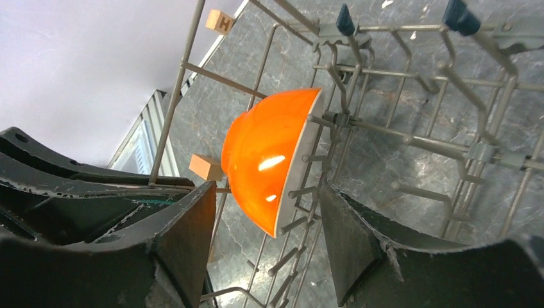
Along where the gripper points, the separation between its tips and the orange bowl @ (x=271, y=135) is 0.032 meters.
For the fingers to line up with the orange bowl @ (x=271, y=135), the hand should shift 0.002 meters to the right.
